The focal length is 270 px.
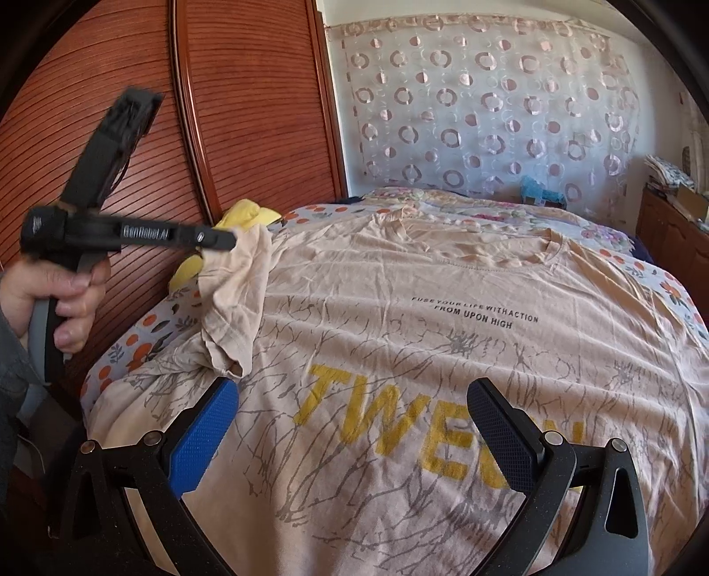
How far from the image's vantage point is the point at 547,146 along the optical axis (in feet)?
4.121

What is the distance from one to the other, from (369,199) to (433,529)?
4.111ft

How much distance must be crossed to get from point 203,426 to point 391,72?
218.4 cm

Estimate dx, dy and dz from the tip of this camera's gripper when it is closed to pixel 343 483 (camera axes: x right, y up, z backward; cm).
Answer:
(-0.6, -6.0, 0.4)

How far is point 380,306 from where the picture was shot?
0.240 metres

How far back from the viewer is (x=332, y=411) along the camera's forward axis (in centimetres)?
16.6

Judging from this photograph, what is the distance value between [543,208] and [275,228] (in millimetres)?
1216

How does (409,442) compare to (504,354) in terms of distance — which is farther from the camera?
(504,354)

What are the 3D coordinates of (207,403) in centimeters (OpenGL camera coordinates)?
(-5.3, -3.7, -8.5)

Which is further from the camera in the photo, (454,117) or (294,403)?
(454,117)

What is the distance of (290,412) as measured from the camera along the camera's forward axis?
0.167 m

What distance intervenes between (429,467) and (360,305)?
15.1cm

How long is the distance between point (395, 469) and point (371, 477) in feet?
0.046

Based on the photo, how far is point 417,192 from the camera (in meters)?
1.272

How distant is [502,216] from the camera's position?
1012 millimetres

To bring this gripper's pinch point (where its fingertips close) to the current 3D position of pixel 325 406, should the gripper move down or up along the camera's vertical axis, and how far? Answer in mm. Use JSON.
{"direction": "down", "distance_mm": 31}

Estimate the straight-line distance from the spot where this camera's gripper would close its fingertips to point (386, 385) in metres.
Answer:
0.055

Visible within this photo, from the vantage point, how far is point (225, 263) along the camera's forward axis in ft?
0.832

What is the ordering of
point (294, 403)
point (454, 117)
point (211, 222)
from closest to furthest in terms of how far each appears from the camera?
point (294, 403), point (211, 222), point (454, 117)

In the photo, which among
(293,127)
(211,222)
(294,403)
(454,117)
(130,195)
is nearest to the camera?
(294,403)

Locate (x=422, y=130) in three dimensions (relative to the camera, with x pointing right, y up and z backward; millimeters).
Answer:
(489, 1224, -1639)

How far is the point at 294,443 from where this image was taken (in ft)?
0.487

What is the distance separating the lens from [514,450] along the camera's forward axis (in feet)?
0.217

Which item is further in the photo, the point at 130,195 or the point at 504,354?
the point at 130,195

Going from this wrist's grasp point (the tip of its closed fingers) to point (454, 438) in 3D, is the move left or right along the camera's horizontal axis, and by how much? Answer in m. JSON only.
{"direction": "right", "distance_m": 0.057}

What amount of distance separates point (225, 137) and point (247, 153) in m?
0.106

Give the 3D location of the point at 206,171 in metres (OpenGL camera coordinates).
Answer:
(-0.436, 0.390, -0.666)
